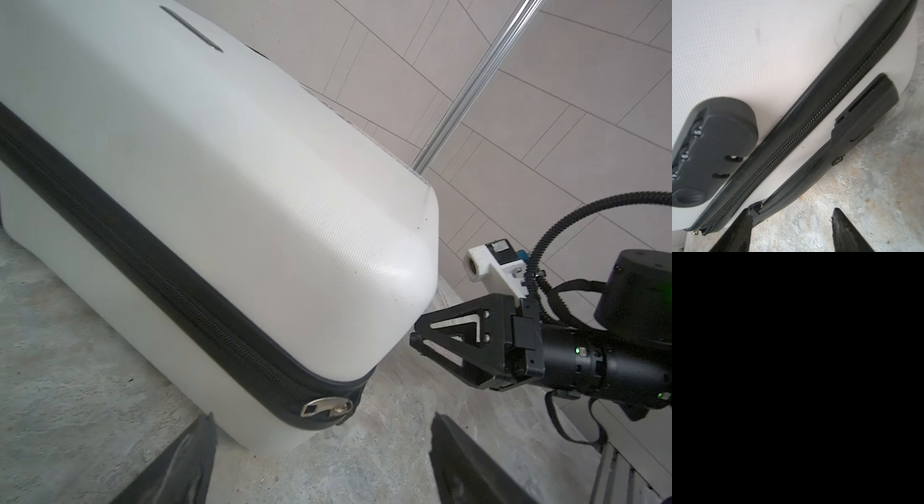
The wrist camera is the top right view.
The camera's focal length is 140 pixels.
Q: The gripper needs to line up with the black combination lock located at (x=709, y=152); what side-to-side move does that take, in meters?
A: It's 0.038m to the left.
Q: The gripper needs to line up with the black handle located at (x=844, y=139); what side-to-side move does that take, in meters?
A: It's 0.045m to the right.
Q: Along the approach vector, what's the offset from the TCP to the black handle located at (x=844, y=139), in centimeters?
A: Approx. 3.4cm.
